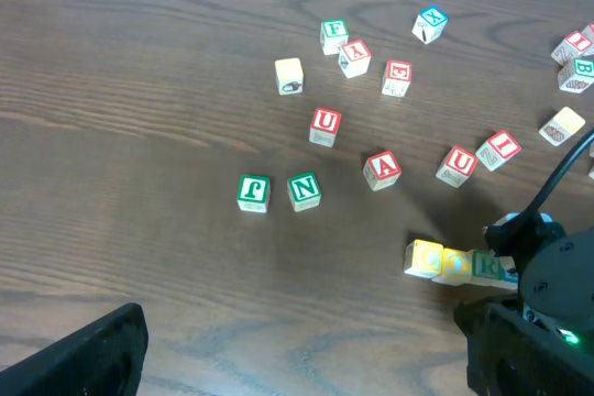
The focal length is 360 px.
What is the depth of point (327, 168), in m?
0.42
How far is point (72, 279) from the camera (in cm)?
36.0
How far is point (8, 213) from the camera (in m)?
0.38
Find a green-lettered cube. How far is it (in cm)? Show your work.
Position in the image: (255, 186)
Edge pixels: (251, 211), (256, 176)
Size in the image = sqrt((256 - 251)^2 + (211 - 176)^2) = 35 px
Actual size ≈ 3.8 cm
Depth = focal length * actual size / size in the image = 360 * 3.8 / 35 = 39.1 cm
